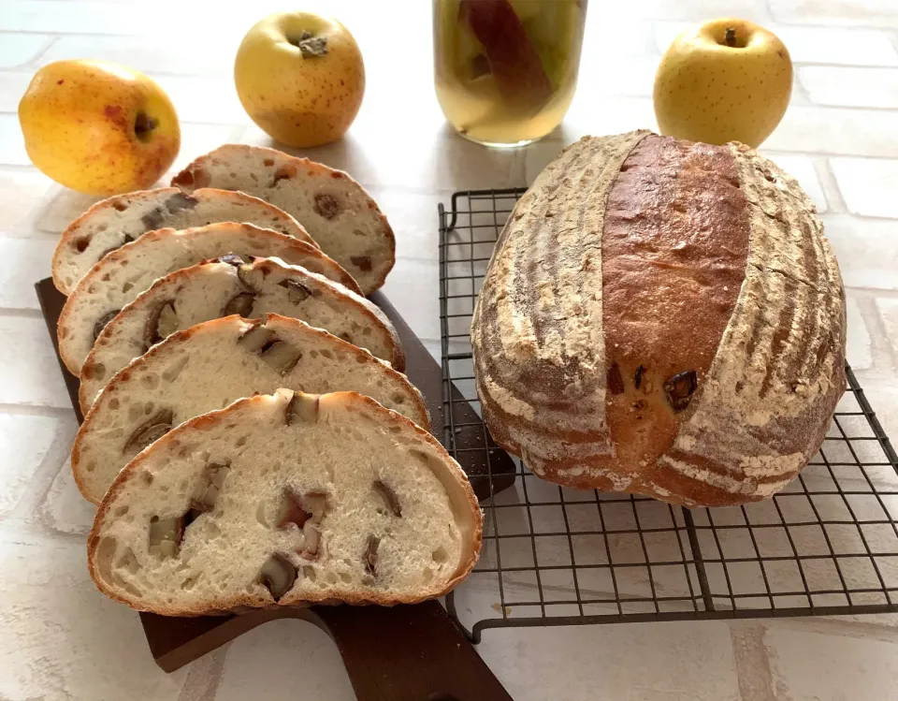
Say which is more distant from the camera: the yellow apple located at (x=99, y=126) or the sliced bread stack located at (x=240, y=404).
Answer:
the yellow apple
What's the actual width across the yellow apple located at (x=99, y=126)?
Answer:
approximately 8.1 cm
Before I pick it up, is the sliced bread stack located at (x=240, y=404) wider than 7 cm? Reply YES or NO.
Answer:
YES
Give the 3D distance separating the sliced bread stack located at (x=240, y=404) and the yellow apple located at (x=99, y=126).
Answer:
approximately 24.6 cm
